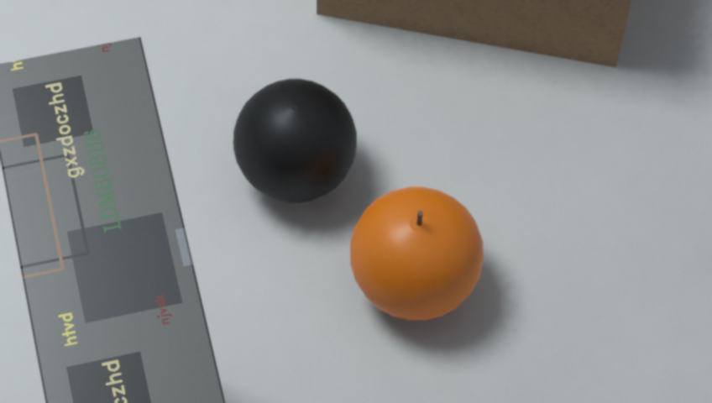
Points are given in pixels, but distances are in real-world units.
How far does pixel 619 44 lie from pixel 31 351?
0.327m

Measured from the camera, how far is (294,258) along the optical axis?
1.009m

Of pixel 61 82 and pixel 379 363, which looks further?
pixel 379 363

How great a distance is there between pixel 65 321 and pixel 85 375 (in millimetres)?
21

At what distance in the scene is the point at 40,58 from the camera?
73.2 centimetres

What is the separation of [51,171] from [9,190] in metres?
0.015

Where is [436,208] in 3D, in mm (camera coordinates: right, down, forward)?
(37, 3, 960)

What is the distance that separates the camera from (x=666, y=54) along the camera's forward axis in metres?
1.070

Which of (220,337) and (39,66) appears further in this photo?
(220,337)

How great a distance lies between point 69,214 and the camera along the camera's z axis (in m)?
0.702

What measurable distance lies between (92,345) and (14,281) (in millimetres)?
332

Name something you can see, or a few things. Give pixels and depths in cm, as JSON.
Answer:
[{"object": "ball", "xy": [295, 140], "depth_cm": 97.7}]

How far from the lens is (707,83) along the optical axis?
3.484ft

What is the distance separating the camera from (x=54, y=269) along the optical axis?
691 mm

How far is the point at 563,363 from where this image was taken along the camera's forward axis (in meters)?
0.985

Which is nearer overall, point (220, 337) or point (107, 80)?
point (107, 80)

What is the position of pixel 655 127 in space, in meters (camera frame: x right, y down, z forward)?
(0.150, -0.037, 1.049)

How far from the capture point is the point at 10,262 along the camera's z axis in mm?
1006
